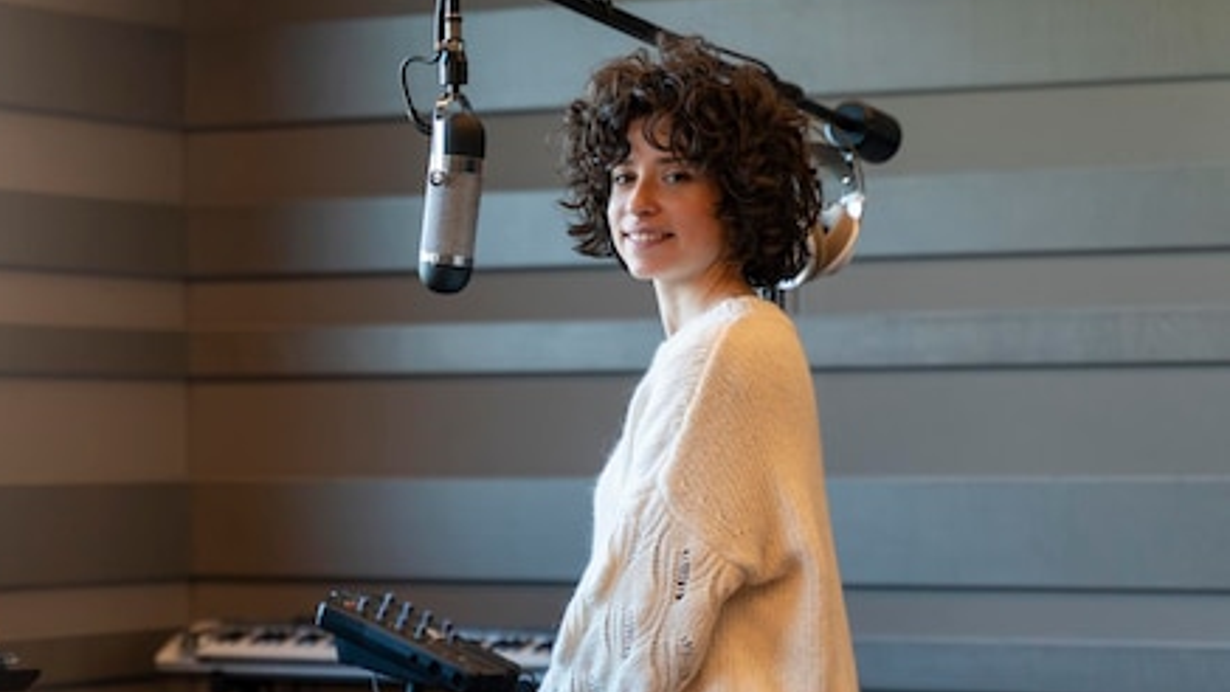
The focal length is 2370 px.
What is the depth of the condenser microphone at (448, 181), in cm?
284.8
